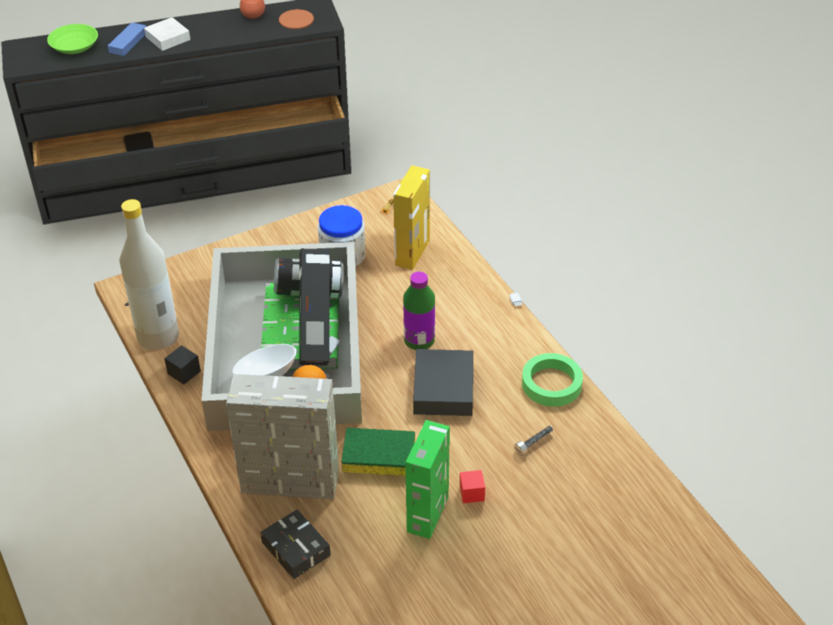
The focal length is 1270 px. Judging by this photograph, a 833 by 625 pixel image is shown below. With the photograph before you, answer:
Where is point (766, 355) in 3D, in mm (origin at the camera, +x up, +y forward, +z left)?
(-105, 3114, -860)

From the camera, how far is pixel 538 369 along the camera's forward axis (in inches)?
87.39

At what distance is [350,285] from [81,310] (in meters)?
1.219

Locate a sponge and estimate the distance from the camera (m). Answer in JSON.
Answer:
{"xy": [377, 451], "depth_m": 2.057}

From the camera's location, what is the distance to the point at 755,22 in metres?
4.220

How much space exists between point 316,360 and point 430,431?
336mm

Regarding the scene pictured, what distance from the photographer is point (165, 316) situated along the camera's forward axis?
2.221 m

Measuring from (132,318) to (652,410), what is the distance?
1312mm

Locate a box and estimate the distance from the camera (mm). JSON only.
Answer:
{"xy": [295, 544], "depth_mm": 1924}

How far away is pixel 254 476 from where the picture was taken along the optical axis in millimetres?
1997

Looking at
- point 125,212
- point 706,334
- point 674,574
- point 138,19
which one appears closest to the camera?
point 674,574

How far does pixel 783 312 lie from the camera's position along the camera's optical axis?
3223 mm

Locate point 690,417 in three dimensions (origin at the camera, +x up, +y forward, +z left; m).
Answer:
(-0.247, 2.969, -0.641)

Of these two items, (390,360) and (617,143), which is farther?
(617,143)

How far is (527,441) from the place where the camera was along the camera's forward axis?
208.4 centimetres

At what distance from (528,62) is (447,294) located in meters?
1.881

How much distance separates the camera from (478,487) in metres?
1.993

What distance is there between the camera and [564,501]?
2015 millimetres

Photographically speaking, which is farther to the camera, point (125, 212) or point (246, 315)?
point (246, 315)
